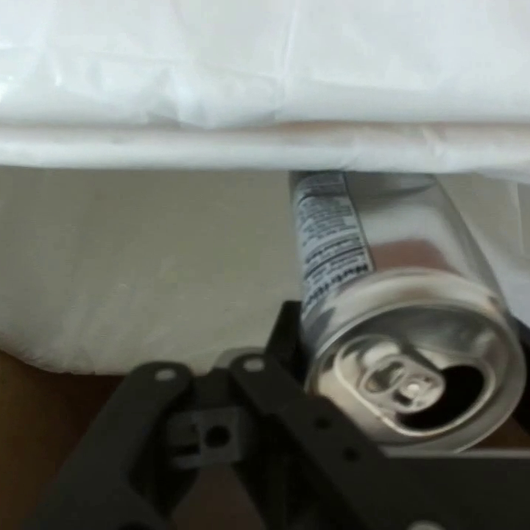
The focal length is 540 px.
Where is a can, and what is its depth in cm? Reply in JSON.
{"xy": [405, 322], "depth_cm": 13.4}
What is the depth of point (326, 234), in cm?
15.8
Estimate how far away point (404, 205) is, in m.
0.162
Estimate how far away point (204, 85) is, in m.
0.139
